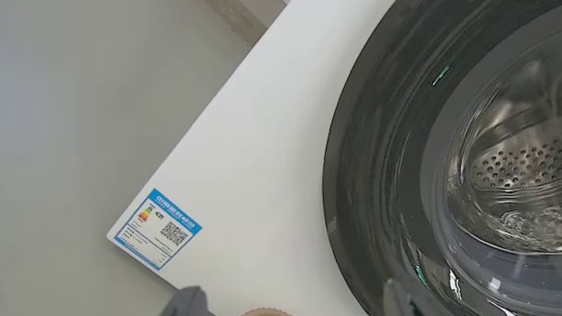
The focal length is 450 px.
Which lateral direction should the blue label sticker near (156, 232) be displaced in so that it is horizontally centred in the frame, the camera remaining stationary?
right
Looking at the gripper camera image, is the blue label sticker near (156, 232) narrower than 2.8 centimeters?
no
